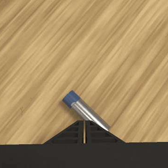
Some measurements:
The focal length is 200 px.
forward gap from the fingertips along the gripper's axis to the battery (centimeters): 2.7
